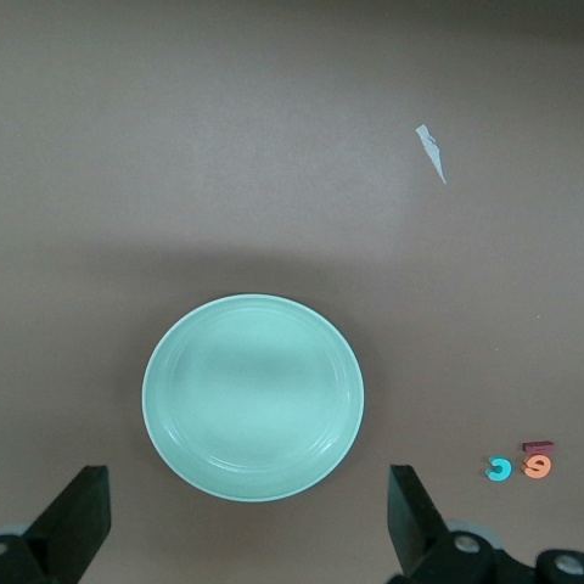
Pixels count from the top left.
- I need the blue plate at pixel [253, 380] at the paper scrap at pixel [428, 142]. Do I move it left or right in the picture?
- right
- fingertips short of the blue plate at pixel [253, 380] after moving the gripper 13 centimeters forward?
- yes
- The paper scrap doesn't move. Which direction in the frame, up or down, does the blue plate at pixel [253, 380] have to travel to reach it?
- up
